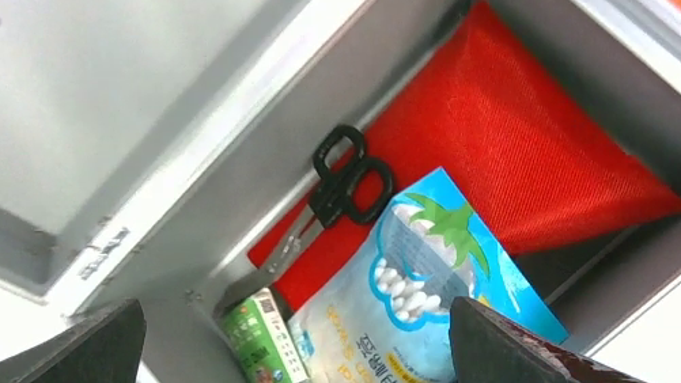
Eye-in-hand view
Operator: How far does the hand need to go straight ahead to be even with the blue packet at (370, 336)? Answer in a sentence.
Robot: It's 1.8 inches.
Operator: What lateral offset do the fingertips have to make up to be aligned with the red pouch? Answer in a sentence.
Robot: My estimate is 3.5 inches right.
Operator: The scissors within 10 inches of the fingers' ends? Reply YES or NO.
Robot: YES
Operator: Approach-axis distance from fingertips to the red pouch, please. Tell me briefly.
Robot: Still 4.7 inches.
Operator: Which way should the end effector shift to line up with the blue packet, left or right? Answer in a sentence.
Robot: Pretty sure it's right.
